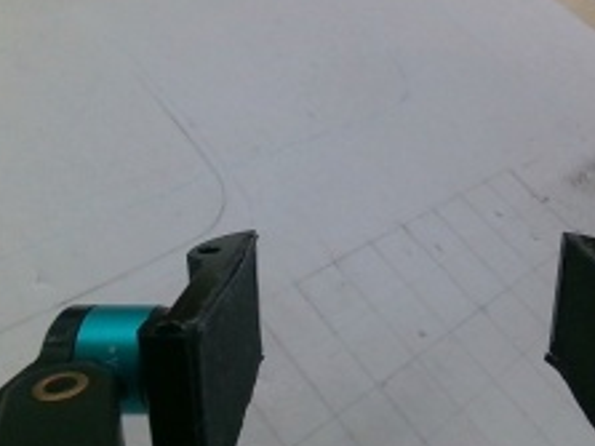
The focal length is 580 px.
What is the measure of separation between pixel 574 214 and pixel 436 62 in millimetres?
120

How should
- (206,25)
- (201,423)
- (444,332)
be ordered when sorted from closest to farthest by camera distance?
(201,423)
(444,332)
(206,25)

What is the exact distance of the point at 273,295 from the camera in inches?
8.24

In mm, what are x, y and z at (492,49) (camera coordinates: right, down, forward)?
(124, -110, 360)

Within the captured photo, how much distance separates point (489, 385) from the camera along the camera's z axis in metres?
0.20

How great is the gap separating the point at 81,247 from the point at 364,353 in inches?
4.10

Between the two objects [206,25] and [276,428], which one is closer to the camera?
[276,428]

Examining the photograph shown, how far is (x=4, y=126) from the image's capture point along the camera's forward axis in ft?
0.76

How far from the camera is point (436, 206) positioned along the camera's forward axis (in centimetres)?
25.7

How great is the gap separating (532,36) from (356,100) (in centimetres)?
17.1

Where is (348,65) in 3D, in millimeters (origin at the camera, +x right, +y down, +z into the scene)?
(28, -84, 311)

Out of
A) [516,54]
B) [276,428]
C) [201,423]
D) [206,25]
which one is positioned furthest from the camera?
[516,54]

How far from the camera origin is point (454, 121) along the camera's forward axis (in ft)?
0.99

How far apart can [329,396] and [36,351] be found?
9.1 centimetres

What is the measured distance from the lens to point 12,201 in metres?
0.21

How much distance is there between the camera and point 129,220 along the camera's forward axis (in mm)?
216

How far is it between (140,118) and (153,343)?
194 millimetres

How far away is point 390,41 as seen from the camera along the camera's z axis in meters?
0.34

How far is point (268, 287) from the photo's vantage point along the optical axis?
8.29 inches

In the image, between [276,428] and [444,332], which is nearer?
[276,428]

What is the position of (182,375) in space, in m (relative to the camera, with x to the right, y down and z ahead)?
(-0.014, 0.018, 0.071)

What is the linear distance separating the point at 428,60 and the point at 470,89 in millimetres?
30

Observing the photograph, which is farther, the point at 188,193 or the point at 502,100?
the point at 502,100
